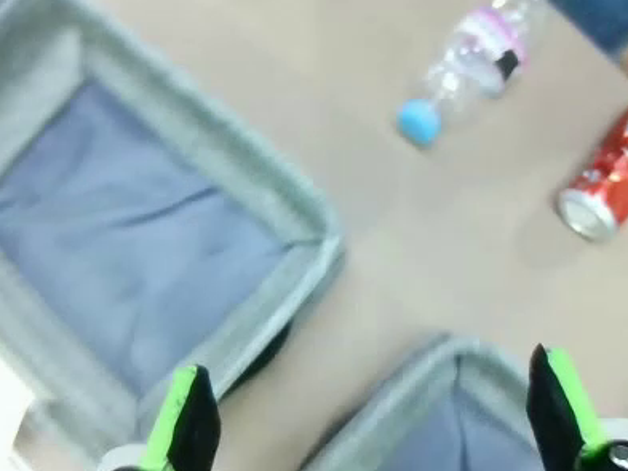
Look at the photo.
* **distance camera to the red can at column 620, row 168:** 15 in
* **lens-to-point at column 598, row 385 distance:** 16 in
* **camera-to-point at column 90, row 248 distance:** 17 in
* **measured depth of the point at column 502, row 253:** 17 in
